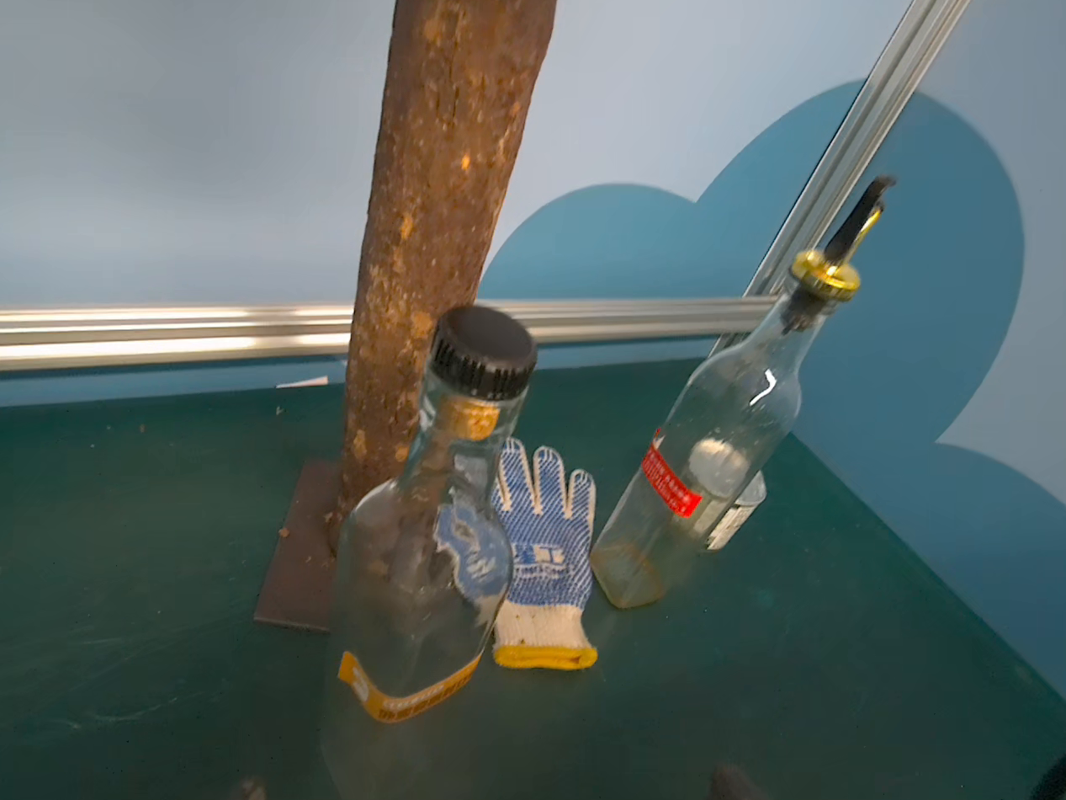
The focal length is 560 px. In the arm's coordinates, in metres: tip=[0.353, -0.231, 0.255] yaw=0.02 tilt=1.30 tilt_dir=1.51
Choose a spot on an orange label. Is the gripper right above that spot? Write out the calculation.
Orange label: at (400, 704)
Spot straight below the gripper: below the image
Gap right in the image ≈ -0.004 m
Gap up in the image ≈ 0.064 m
Image right, in the arm's axes = (cos(yaw), sin(yaw)) = (cos(0.02), sin(0.02)) = (1.000, 0.020)
Image up, in the arm's axes = (-sin(yaw), cos(yaw)) = (-0.020, 1.000)
Move = gap right × image right + gap up × image up = -0.004 × (1.000, 0.020) + 0.064 × (-0.020, 1.000) = (-0.005, 0.064) m
Goal = tip + move = (0.353, -0.231) + (-0.005, 0.064) = (0.348, -0.167) m
Distance to move = √((-0.005)² + 0.064²) = 0.064 m
Lined up (within 0.02 m)? 0.064 ≥ 0.02, so no
